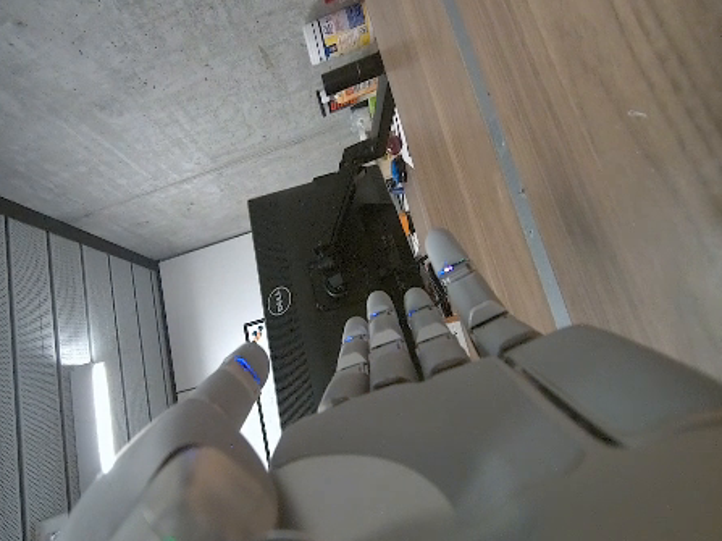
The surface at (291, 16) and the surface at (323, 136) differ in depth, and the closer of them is the surface at (291, 16).
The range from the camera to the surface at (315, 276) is 81 centimeters.
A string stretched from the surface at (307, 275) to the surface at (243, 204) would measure 140 centimeters.
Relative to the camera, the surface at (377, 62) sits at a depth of 66 centimeters.
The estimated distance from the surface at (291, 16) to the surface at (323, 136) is 61 centimeters.
